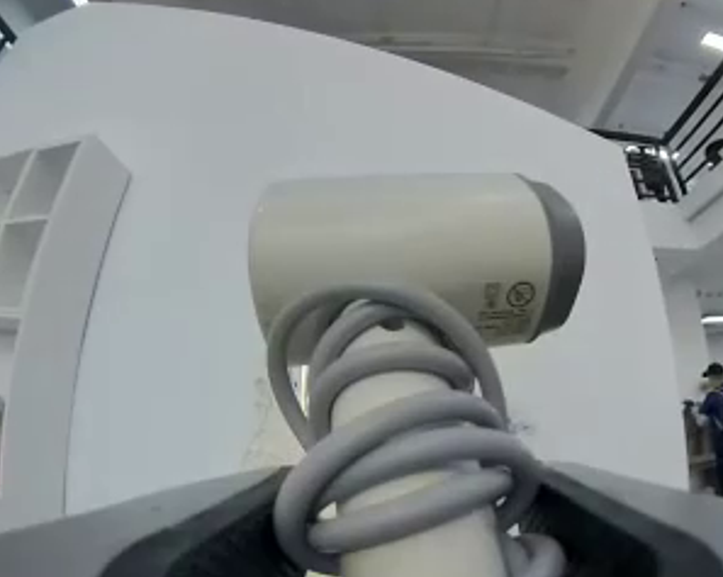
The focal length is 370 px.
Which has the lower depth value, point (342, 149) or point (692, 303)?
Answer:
Point (342, 149)
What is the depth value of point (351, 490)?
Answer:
0.3ft
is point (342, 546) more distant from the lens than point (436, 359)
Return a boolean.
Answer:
False
